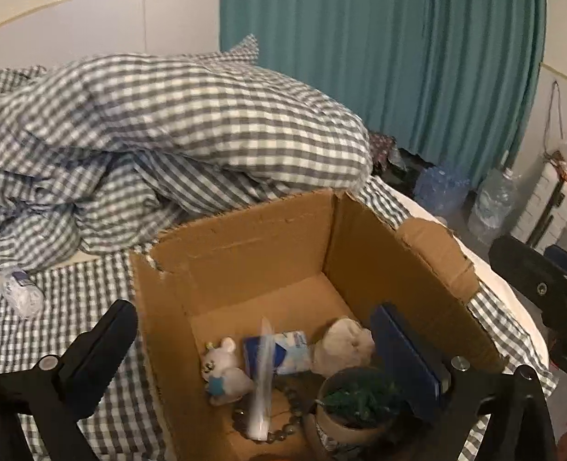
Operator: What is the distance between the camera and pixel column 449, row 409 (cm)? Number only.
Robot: 5.5
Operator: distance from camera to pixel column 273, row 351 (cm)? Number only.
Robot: 30.2
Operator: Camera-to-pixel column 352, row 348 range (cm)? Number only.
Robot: 29.9
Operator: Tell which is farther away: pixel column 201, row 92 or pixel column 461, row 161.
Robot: pixel column 461, row 161
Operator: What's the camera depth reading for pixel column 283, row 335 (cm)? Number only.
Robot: 31.9
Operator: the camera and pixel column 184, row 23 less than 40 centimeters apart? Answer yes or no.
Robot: no
